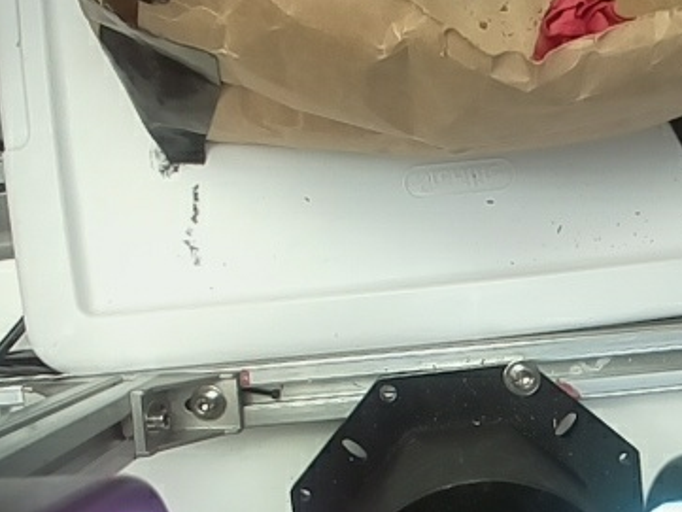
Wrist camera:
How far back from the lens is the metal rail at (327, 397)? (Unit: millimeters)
303mm
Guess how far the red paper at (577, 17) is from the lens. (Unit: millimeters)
244mm
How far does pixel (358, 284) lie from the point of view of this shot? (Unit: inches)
11.9in
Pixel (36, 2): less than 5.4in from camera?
Nope
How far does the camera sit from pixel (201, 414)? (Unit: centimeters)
30.4cm
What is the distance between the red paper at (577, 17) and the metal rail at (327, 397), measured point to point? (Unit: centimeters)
20.1cm
